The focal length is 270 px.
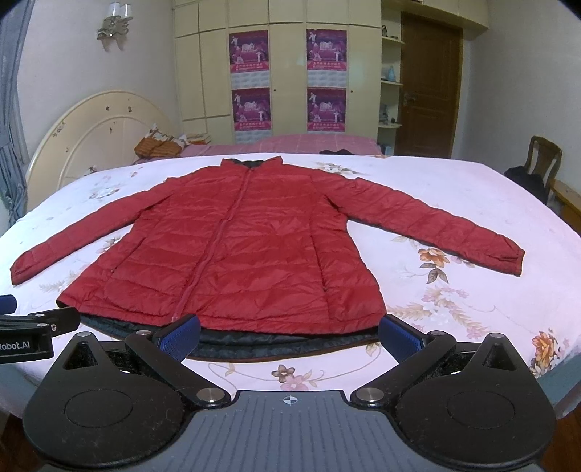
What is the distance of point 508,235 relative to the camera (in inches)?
18.82

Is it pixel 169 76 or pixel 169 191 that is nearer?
pixel 169 191

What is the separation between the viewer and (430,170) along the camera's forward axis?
79.9cm

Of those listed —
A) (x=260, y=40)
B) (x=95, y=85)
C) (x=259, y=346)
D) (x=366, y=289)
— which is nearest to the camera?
(x=259, y=346)

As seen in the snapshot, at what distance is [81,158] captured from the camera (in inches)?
47.90

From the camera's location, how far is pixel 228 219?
1.681 ft

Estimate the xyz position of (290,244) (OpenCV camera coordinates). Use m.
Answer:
(-0.005, -0.013, 0.433)

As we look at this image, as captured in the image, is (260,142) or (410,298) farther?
(260,142)

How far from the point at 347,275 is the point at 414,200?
0.306 meters

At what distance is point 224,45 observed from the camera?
6.772ft

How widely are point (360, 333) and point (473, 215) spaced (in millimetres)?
495

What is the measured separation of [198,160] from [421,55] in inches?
119.82

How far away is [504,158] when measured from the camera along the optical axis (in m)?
2.039

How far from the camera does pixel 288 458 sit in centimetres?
4.3

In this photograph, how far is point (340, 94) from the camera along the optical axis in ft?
7.789

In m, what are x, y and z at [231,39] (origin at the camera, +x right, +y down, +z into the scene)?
(-0.608, -2.114, 2.028)

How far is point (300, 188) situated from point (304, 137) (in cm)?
182.2

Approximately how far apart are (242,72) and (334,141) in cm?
123.8

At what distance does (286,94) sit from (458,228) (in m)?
2.527

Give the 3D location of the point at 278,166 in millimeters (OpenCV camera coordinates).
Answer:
(-41, -238, 727)

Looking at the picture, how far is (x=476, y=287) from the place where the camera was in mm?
326

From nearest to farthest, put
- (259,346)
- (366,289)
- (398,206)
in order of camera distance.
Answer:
(259,346), (366,289), (398,206)

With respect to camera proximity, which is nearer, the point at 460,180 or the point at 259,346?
the point at 259,346
